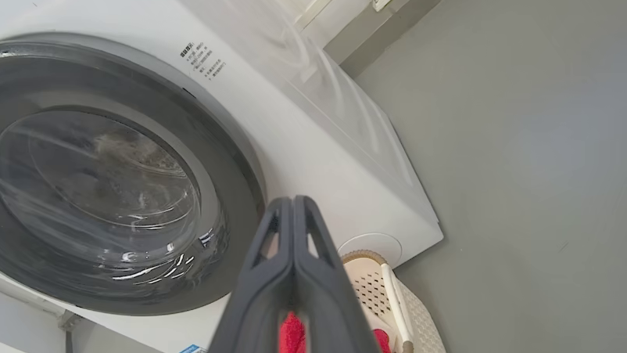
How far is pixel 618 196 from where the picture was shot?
469 mm

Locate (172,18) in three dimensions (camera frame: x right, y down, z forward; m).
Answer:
(-0.141, -0.158, 0.362)

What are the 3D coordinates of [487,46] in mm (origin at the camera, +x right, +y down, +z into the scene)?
(360, -270, 804)

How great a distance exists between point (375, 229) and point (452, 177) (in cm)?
19.9

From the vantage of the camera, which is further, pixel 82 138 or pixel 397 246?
pixel 397 246

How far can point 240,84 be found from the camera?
409 mm

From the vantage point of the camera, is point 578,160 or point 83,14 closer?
point 83,14

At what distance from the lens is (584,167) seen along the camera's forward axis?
52.0 centimetres

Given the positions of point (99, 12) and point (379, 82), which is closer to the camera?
point (99, 12)

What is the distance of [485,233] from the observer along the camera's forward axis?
0.568 metres

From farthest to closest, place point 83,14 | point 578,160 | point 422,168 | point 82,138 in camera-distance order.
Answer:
point 422,168
point 578,160
point 82,138
point 83,14

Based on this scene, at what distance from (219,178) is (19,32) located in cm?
26.0

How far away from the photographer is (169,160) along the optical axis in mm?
487

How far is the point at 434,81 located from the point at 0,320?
1681 millimetres

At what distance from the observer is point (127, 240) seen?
1.939ft

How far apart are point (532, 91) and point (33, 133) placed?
0.744 metres

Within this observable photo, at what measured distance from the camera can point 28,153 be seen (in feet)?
1.513

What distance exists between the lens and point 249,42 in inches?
17.35

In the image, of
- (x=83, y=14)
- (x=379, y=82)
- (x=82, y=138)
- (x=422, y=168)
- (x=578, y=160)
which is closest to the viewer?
(x=83, y=14)

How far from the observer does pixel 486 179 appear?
24.40 inches

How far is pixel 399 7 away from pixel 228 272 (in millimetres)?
824

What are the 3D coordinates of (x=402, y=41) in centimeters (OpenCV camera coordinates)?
(24.8, -37.9, 107.0)

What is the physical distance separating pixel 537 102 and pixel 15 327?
1.802 m
